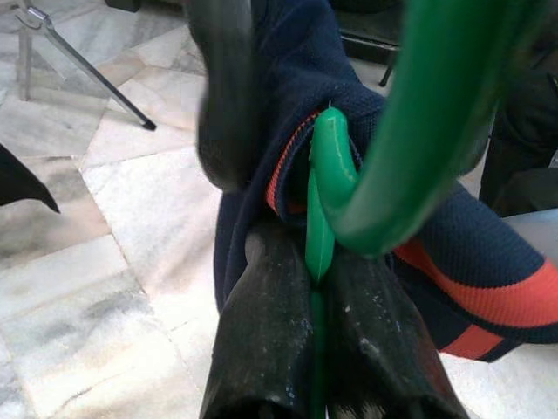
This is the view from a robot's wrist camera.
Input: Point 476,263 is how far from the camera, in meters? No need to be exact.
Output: 0.07 meters
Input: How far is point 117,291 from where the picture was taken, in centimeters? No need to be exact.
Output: 80 centimeters
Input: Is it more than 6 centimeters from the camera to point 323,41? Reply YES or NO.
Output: YES
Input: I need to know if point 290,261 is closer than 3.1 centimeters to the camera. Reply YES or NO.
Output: NO
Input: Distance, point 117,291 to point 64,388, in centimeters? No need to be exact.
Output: 21 centimeters
